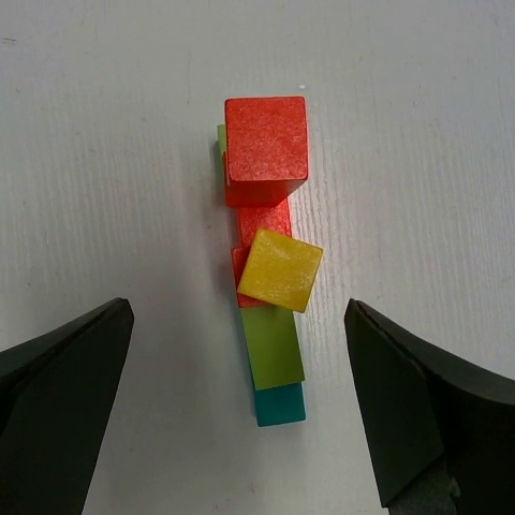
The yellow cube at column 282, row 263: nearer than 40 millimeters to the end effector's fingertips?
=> yes
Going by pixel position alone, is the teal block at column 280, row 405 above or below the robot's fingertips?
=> below
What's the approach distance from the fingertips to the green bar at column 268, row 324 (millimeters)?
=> 22 millimeters
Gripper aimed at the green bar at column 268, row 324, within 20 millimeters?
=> no
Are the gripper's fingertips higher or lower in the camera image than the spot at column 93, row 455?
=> higher
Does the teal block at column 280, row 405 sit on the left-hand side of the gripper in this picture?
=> no
